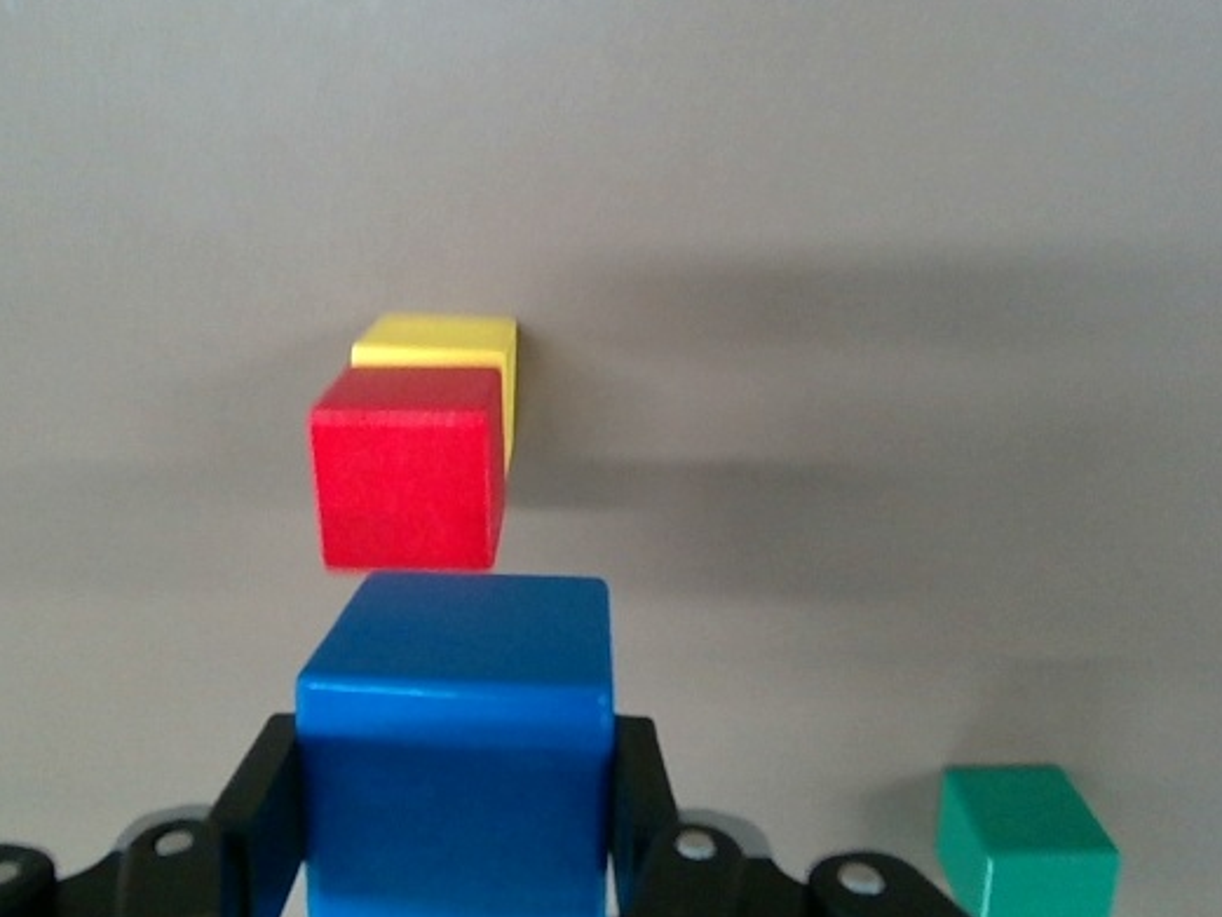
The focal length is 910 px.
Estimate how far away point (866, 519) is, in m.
0.34
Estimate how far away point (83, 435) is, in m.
0.35
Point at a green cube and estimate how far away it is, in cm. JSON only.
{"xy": [1030, 854], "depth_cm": 33.5}
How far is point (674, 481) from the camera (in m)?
0.34
